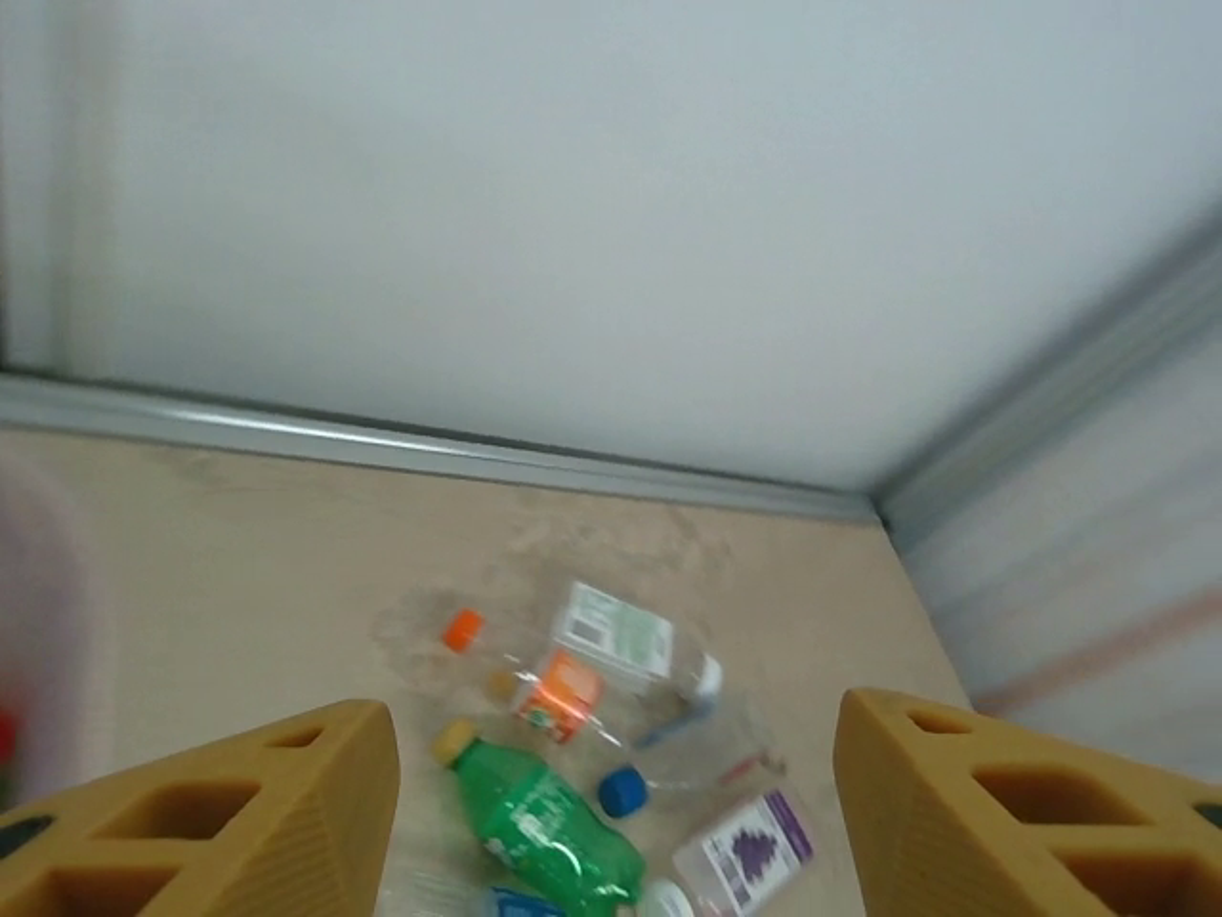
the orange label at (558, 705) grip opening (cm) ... 4.6
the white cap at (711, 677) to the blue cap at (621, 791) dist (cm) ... 13.5
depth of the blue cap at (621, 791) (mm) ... 514
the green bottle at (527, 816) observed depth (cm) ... 45.2
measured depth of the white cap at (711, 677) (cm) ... 61.3
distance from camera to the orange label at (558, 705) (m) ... 0.514
